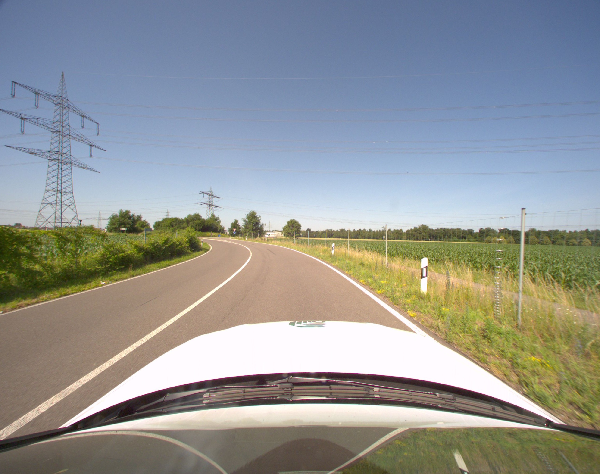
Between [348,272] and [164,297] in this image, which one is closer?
[164,297]

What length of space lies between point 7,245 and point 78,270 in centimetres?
229

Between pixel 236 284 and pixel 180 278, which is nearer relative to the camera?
pixel 236 284

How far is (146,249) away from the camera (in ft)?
43.4

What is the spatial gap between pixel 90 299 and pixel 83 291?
1.60 m

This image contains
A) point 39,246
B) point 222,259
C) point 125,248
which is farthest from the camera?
point 222,259

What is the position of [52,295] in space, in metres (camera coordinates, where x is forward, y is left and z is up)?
(6.55, 7.34, -1.73)

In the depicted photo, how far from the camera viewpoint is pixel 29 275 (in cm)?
708

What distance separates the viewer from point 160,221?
2855 inches

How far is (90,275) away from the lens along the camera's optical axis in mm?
9295

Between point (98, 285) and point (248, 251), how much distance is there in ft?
49.6

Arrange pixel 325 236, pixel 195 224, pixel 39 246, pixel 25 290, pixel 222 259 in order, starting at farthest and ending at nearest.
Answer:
1. pixel 195 224
2. pixel 325 236
3. pixel 222 259
4. pixel 39 246
5. pixel 25 290

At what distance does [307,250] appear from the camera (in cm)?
1899

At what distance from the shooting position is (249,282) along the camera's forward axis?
7.56 meters

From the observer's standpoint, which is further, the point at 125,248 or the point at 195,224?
the point at 195,224

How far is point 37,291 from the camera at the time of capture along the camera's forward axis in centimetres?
693

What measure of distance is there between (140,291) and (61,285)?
3.32 m

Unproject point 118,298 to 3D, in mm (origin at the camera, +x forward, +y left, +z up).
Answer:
(6088, 5043, -1678)

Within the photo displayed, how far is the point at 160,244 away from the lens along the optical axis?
15236mm

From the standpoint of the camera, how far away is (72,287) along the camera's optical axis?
7.48 metres

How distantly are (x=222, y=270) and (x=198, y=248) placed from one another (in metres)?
15.5

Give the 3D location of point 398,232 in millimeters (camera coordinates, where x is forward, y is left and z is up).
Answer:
(8028, -3357, 110)

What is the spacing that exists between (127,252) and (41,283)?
173 inches
